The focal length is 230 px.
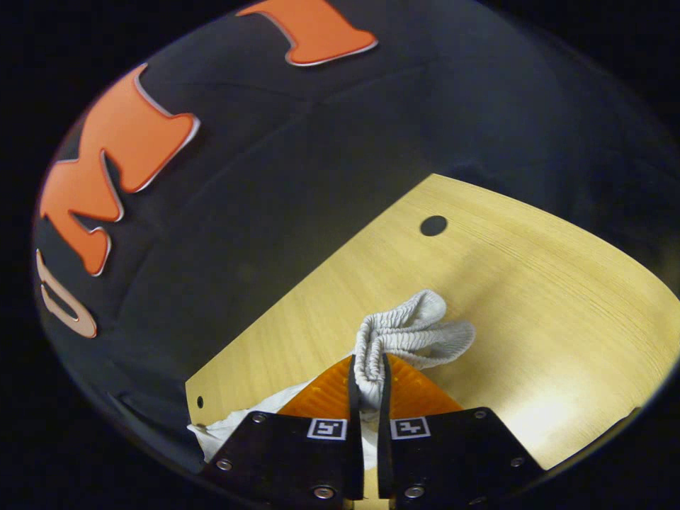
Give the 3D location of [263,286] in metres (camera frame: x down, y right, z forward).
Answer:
(0.077, -0.169, 0.476)

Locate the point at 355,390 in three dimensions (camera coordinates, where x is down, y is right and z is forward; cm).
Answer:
(7.5, 0.6, 9.2)

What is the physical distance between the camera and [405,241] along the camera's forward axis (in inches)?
16.85

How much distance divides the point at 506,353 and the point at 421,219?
0.336 m

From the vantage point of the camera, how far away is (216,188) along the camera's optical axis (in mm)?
297

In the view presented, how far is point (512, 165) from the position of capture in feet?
1.379

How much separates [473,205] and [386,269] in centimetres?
23.5

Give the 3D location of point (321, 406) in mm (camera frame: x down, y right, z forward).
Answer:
(74, -10, 77)

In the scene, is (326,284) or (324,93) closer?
(324,93)

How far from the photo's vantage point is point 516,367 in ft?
0.565

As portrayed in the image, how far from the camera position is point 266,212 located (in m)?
0.366

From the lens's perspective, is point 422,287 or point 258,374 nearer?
point 422,287

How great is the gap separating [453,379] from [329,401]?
21.8 cm

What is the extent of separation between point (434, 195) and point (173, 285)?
602 millimetres

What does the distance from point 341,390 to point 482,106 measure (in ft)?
2.032

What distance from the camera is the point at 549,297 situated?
0.656ft

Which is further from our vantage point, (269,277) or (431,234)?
(269,277)

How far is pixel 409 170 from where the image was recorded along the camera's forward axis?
44.6 centimetres

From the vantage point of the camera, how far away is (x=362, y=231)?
529 mm

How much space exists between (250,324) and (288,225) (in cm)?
32.6

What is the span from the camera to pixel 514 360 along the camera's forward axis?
0.590 ft
